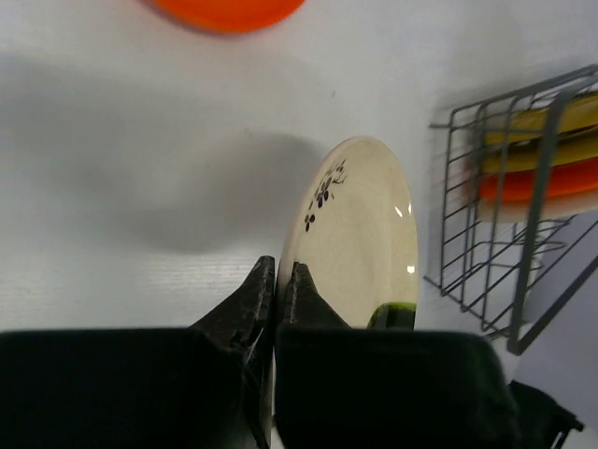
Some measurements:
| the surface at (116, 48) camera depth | 177 mm |
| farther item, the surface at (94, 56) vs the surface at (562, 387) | The surface at (562, 387) |
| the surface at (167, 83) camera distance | 196 mm |
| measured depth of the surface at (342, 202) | 194 mm |
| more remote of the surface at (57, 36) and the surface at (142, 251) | The surface at (142, 251) |
